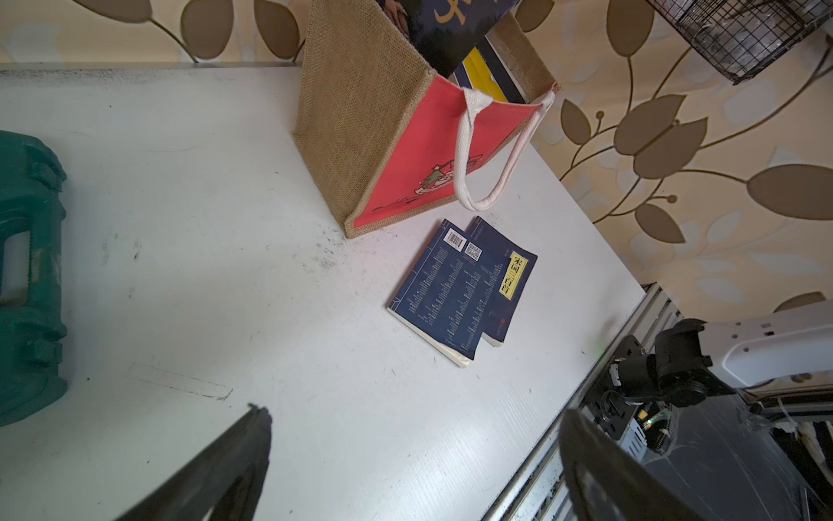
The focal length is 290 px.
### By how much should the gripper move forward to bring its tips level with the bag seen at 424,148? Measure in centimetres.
27.8

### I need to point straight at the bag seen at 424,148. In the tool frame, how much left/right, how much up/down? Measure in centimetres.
1.0 to the right; 4.5 up

